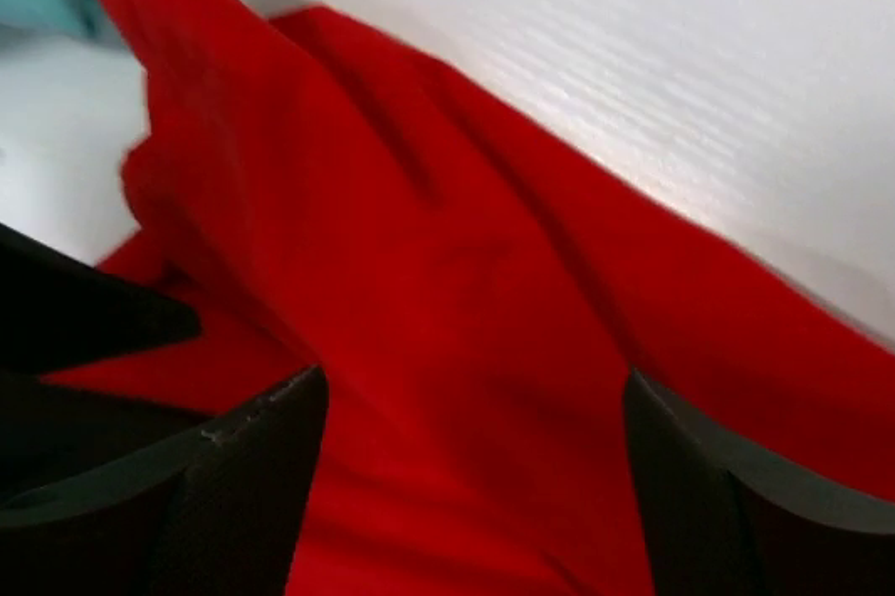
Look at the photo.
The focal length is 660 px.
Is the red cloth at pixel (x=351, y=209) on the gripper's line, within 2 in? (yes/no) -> Yes
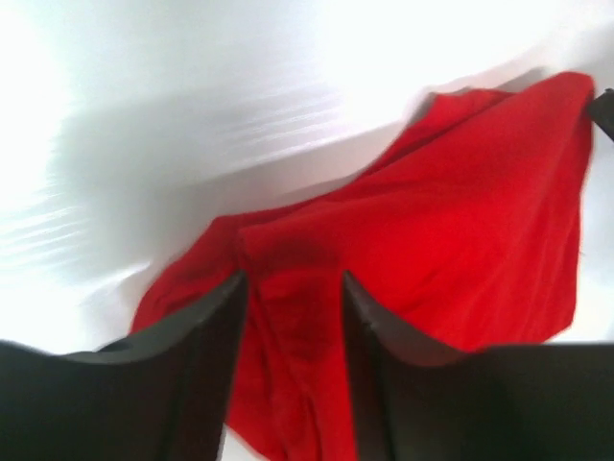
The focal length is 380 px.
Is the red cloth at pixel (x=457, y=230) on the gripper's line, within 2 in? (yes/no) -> No
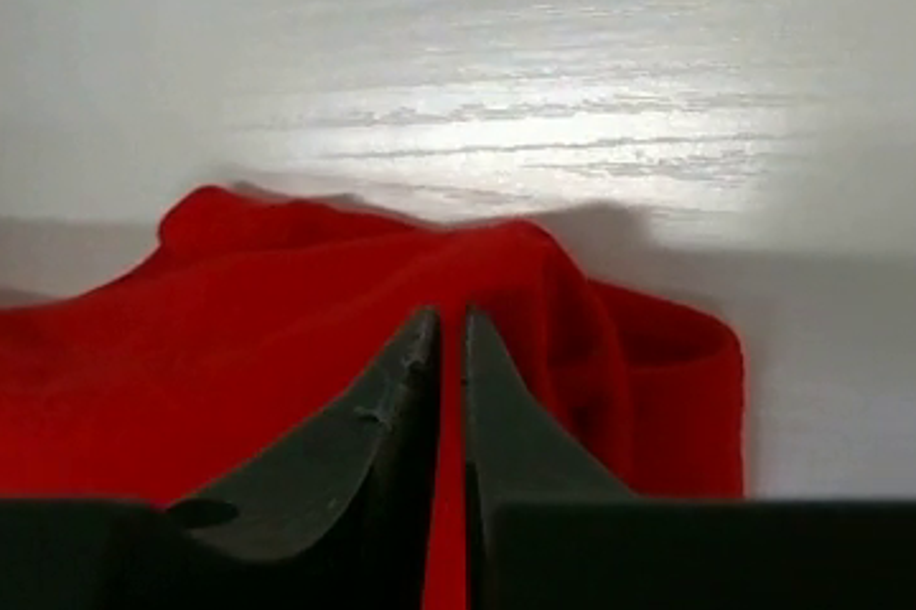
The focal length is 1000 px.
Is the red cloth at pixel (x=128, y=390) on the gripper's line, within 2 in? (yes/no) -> No
